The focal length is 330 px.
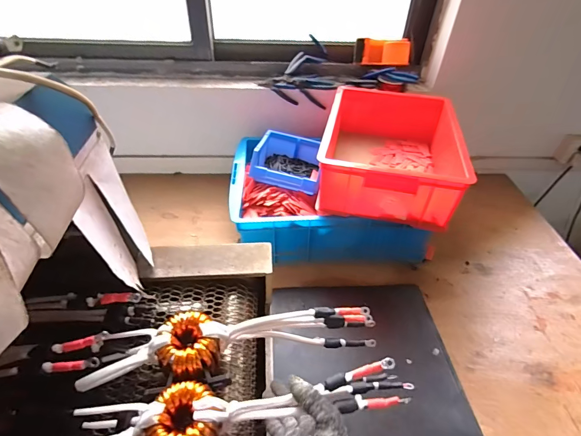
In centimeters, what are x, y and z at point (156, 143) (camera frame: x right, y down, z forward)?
(-43.6, -24.5, 109.3)

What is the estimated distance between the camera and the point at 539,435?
59.0 cm

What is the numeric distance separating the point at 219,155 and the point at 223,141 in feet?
0.17

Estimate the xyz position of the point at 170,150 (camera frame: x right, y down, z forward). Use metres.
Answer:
(-0.404, -0.228, 1.122)

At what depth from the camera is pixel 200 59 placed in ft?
3.33

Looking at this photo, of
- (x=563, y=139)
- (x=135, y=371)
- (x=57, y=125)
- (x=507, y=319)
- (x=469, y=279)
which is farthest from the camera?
(x=563, y=139)

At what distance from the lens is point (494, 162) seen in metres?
1.17

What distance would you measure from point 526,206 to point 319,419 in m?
1.01

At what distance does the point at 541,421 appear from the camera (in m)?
0.60

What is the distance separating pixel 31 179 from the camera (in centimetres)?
28.7

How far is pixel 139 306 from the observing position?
20.50 inches

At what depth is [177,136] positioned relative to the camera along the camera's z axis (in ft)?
3.63

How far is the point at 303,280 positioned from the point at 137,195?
58.1 cm

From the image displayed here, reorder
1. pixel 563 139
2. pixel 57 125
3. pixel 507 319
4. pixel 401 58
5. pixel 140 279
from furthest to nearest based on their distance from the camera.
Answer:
pixel 563 139 → pixel 401 58 → pixel 507 319 → pixel 140 279 → pixel 57 125

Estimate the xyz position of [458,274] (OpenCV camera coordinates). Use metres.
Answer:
(0.437, 0.146, 0.869)

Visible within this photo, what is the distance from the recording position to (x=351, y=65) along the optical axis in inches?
40.67

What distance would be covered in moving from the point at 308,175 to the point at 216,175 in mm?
434

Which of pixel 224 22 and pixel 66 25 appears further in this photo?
pixel 66 25

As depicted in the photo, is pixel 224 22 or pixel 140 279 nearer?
pixel 140 279

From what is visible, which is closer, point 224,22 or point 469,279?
point 469,279

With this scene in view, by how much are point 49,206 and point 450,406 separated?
0.71 metres

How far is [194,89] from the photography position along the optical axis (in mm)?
1028

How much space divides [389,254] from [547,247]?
49.7 cm
